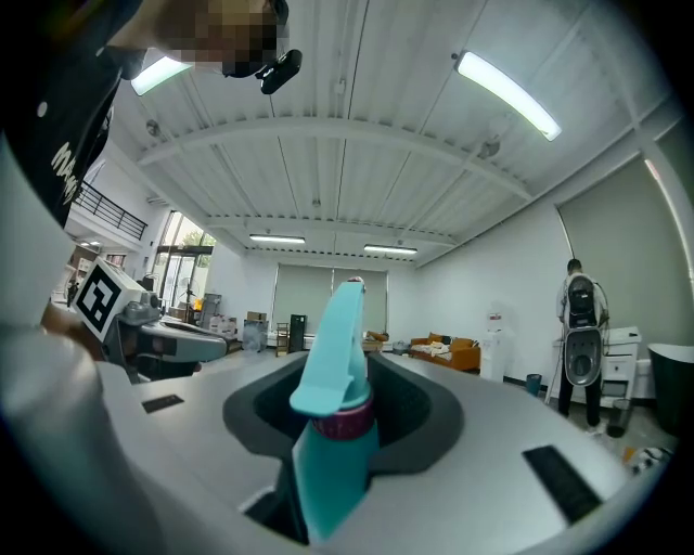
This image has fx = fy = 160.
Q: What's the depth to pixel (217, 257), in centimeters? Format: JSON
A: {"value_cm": 456.4}
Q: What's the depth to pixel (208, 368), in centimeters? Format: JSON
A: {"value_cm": 203.4}
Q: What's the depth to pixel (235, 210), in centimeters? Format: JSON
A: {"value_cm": 267.9}
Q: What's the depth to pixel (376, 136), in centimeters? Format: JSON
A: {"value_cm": 119.6}
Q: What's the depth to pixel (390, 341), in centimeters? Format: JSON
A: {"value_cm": 448.6}
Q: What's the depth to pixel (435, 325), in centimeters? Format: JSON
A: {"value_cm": 391.9}
